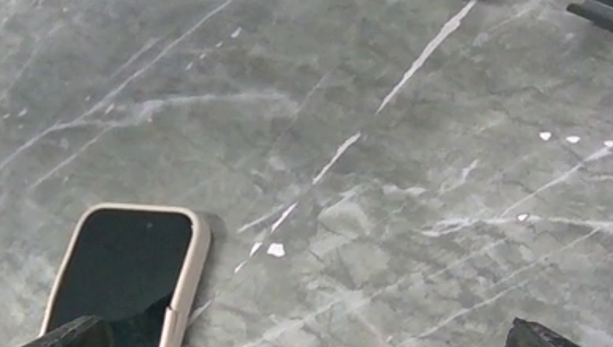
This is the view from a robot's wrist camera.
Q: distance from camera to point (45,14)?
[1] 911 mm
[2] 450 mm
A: [2]
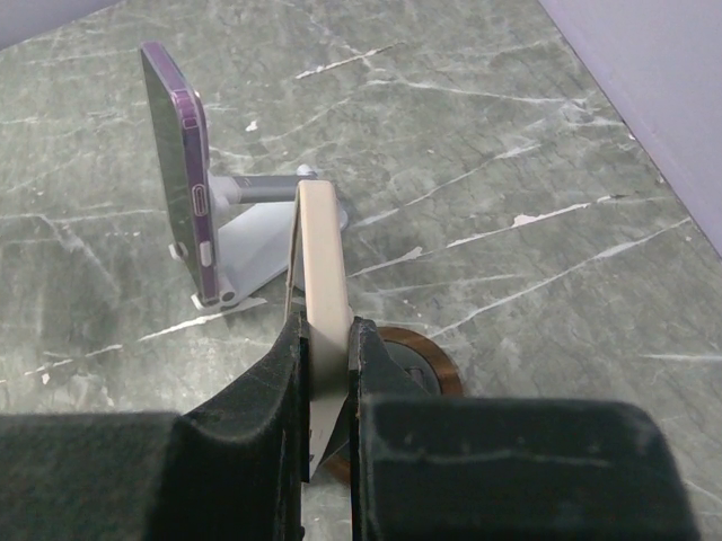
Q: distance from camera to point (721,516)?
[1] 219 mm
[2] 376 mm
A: [1]
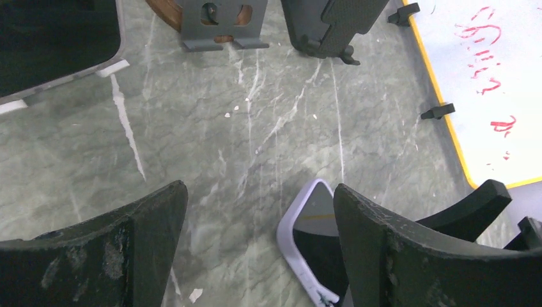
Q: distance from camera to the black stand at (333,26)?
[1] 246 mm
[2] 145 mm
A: [1]
